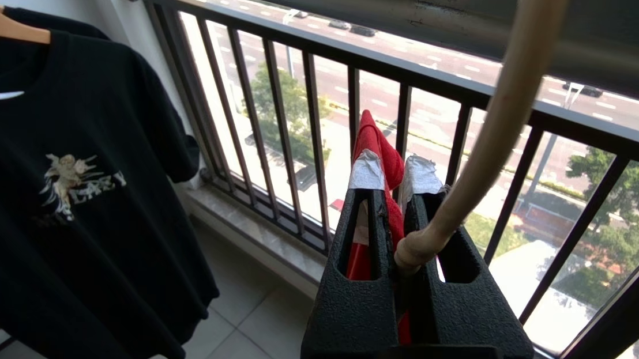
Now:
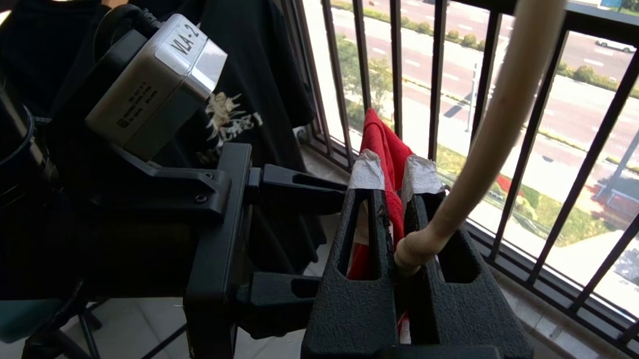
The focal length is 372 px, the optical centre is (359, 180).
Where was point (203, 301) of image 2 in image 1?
moved
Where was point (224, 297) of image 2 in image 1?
moved
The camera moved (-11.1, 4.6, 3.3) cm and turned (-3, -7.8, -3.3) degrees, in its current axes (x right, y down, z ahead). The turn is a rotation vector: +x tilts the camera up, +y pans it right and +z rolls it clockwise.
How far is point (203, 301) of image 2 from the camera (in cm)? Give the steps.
Same point in image 1: it moved, so can't triangulate
Depth ≈ 13.6 cm
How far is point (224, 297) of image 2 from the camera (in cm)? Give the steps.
Same point in image 1: it moved, so can't triangulate
Depth ≈ 13.8 cm
